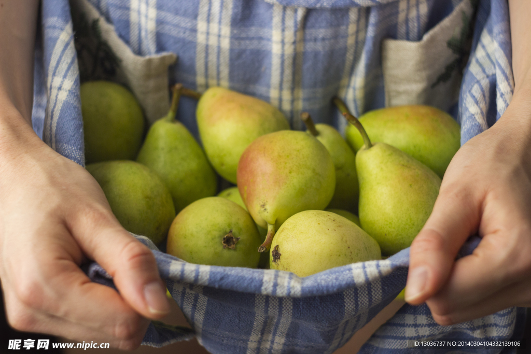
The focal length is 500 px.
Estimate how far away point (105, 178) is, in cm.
30.1
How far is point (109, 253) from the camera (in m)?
0.210
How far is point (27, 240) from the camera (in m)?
0.209
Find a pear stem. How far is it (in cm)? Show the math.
Position in the image: (352, 120)
Edge pixels: (334, 97), (372, 147)
Apparent size = √((372 − 334)² + (147 − 97)²) = 63 px
Actual size ≈ 4.0 cm
Distance from the camera = focal length × actual size ÷ apparent size = 500 × 4.0 ÷ 63 = 31.7 cm
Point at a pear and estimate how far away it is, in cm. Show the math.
Position in the image: (392, 192)
Edge pixels: (336, 98), (408, 245)
Apparent size = √((408 − 336)² + (245 − 98)²) = 164 px
Actual size ≈ 9.5 cm
Distance from the camera = focal length × actual size ÷ apparent size = 500 × 9.5 ÷ 164 = 29.0 cm
